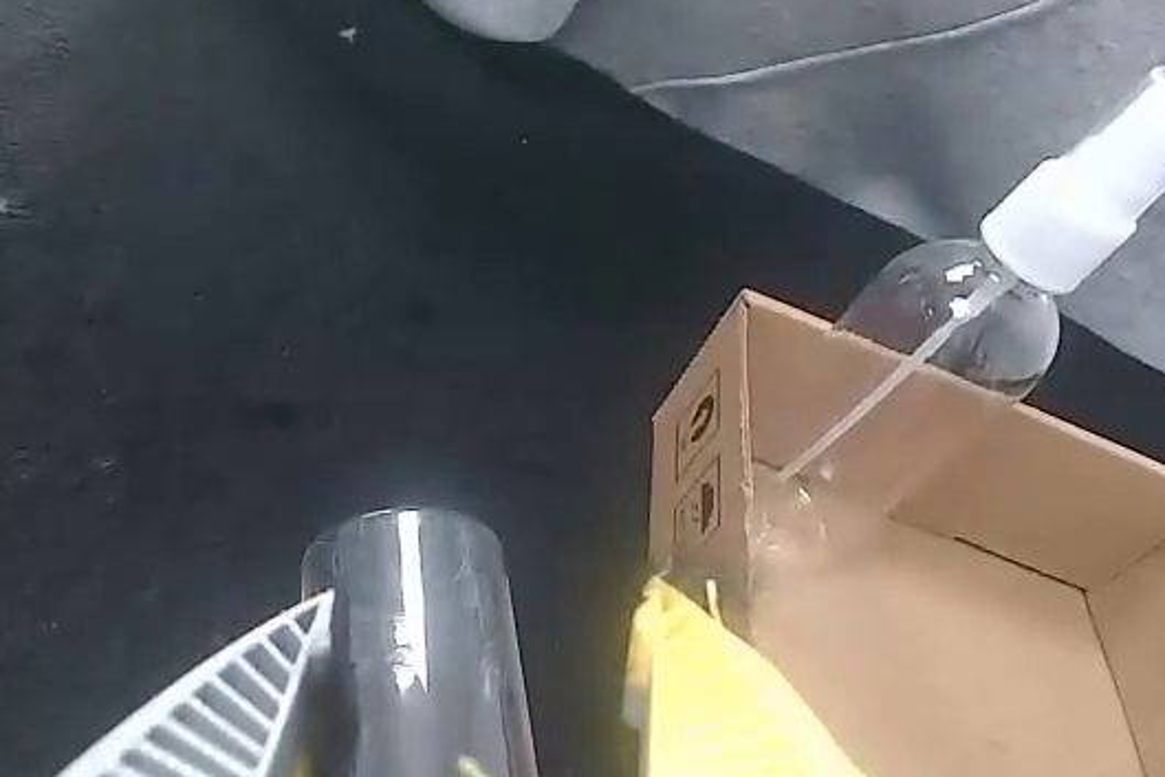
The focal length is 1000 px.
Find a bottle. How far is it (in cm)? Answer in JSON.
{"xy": [948, 337], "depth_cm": 22.8}
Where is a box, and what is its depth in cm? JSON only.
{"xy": [987, 652], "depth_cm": 29.1}
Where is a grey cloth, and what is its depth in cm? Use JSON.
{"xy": [919, 135], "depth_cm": 39.7}
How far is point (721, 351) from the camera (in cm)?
27.5
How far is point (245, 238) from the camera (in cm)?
29.7
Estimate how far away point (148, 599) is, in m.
0.217
